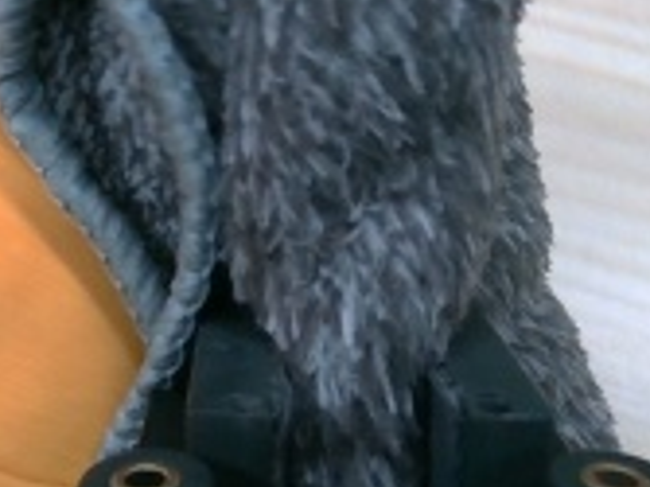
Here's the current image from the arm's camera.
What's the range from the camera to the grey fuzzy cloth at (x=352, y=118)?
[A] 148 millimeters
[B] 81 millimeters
B

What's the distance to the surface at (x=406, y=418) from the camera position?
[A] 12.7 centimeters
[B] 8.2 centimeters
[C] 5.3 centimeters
B

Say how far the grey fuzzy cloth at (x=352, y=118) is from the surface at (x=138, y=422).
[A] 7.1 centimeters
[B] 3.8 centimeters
B

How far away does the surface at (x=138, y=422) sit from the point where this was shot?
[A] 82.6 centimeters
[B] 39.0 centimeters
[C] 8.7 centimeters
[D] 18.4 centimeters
C

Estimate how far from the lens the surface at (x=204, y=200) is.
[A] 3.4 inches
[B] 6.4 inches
A

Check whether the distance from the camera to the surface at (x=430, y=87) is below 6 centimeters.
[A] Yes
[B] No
B

